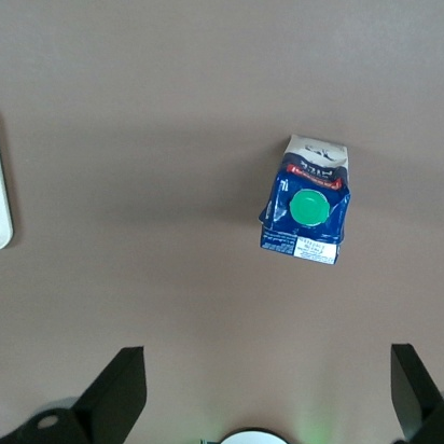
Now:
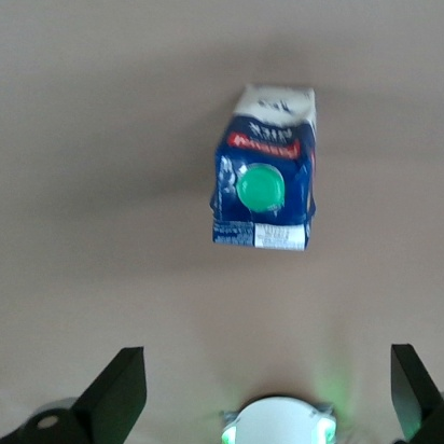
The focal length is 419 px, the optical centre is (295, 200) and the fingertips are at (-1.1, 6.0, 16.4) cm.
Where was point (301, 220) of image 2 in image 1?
[335, 240]
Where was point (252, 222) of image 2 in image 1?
[296, 235]
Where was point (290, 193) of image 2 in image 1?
[332, 215]
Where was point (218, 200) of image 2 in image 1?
[271, 213]
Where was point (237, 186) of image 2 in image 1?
[290, 203]
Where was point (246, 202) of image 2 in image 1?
[295, 216]
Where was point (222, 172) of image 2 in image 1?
[280, 190]
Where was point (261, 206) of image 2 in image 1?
[307, 221]
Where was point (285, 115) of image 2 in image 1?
[325, 160]
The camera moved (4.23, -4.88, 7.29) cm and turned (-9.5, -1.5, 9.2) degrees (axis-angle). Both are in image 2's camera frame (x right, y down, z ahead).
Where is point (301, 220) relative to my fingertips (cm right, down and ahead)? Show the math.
Match in image 1: (335, 240)
Lens distortion: small
With the camera's turn undone = (335, 240) rotated by (9.5, 1.5, -9.2) degrees = (346, 163)
Shift in y = 163 − 220 = -57 px
Pixels from centre = 163 − 200 = -37 px
Depth = (focal length × move down − pixels from centre × move ahead) / shift = (419 × (-4.88) − (-37) × 7.29) / (-57) = (-2044.72 − (-269.73)) / (-57) = -1774.99 / (-57) = 31.1 cm
Right of the camera = (x − centre x) × depth / focal length = (301 − 295) × 31.1 / 419 = 0.4 cm
Down from the camera = (y − centre y) × depth / focal length = (220 − 200) × 31.1 / 419 = 1.5 cm
Offset = (right, down, depth) − fingertips = (0.4, 1.5, 31.1) − (-1.1, 6.0, 16.4) = (1.5, -4.5, 14.7) cm
Is that point where the fingertips would close? no
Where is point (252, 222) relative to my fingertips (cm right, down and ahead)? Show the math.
Match in image 1: (296, 235)
Lens distortion: small
With the camera's turn undone = (296, 235) rotated by (9.5, 1.5, -9.2) degrees = (307, 164)
Shift in y = 164 − 222 = -58 px
Pixels from centre = 164 − 200 = -36 px
Depth = (focal length × move down − pixels from centre × move ahead) / shift = (419 × (-4.88) − (-36) × 7.29) / (-58) = (-2044.72 − (-262.44)) / (-58) = -1782.28 / (-58) = 30.7 cm
Right of the camera = (x − centre x) × depth / focal length = (252 − 295) × 30.7 / 419 = -3.2 cm
Down from the camera = (y − centre y) × depth / focal length = (222 − 200) × 30.7 / 419 = 1.6 cm
Offset = (right, down, depth) − fingertips = (-3.2, 1.6, 30.7) − (-1.1, 6.0, 16.4) = (-2.1, -4.4, 14.3) cm
Is that point where the fingertips would close? no
